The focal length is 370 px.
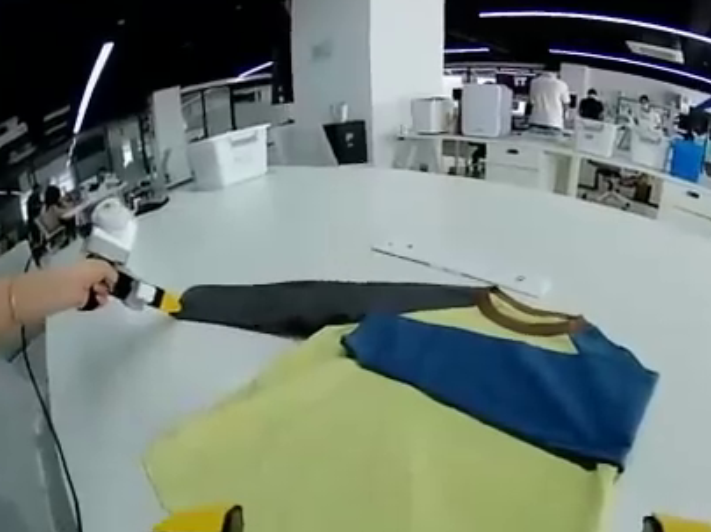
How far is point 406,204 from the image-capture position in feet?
2.839

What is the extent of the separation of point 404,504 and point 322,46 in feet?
10.760

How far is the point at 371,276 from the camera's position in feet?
1.771

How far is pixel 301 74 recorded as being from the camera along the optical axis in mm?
2984

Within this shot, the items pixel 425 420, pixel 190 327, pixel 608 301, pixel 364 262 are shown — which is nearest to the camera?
pixel 425 420

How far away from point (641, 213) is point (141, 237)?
436.1 cm

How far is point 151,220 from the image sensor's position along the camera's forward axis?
1.228 metres

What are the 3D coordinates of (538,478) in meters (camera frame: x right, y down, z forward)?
(0.128, 0.151, 0.209)

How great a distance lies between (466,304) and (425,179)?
75.6cm

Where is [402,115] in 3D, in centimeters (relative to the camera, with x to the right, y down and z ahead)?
(33.0, -127.2, 289.7)

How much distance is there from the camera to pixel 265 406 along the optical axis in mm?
319

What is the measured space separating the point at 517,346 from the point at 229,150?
1.388m

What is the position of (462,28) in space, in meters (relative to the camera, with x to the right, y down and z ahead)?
(1.484, -4.153, 5.205)

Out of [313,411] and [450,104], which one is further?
[450,104]

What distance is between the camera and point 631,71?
4566 mm

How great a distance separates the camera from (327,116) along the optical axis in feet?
9.741

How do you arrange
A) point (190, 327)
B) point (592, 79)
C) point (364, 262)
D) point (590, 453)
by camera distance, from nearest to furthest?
1. point (590, 453)
2. point (190, 327)
3. point (364, 262)
4. point (592, 79)

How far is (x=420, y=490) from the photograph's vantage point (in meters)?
0.221

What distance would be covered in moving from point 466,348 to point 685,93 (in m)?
7.246

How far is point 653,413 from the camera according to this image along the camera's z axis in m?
0.234

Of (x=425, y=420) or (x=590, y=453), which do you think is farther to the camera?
(x=425, y=420)

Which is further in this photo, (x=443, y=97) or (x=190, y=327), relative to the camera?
(x=443, y=97)

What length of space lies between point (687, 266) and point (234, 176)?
1.518 metres
